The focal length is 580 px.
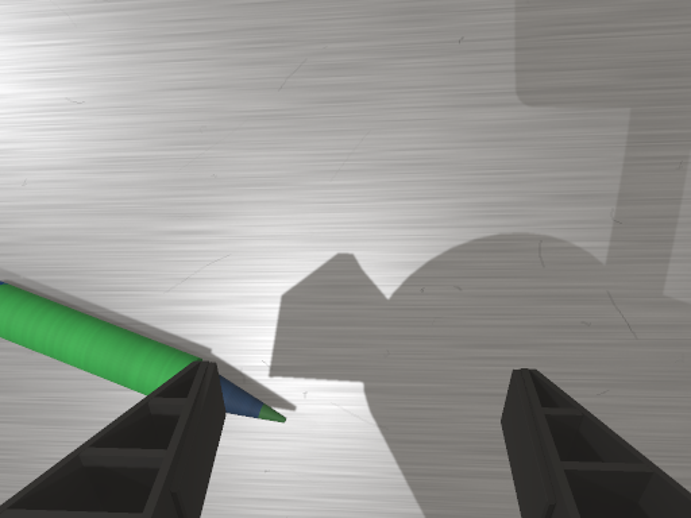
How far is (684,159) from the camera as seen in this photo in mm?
197

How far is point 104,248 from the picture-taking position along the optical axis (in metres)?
0.222

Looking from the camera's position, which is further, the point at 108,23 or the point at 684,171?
the point at 108,23

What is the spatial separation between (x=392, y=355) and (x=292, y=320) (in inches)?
1.52

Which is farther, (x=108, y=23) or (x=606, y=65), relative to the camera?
(x=108, y=23)

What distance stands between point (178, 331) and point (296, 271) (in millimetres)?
50

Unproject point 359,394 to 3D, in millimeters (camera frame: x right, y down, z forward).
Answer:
(5, 49, 212)

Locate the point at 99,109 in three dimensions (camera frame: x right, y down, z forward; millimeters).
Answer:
(-93, -56, 221)

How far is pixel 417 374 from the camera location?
0.209 meters

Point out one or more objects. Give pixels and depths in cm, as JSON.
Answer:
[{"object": "marker", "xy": [105, 348], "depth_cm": 20.4}]

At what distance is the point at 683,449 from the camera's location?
19.9cm

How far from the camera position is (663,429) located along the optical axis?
0.200 meters

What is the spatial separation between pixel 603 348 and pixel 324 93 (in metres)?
0.133

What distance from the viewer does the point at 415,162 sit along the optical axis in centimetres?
20.7

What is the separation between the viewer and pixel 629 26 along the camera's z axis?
0.197 m

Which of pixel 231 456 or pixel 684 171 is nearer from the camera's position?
pixel 684 171

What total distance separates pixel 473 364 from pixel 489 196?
60mm

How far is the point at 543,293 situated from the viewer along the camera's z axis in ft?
0.667
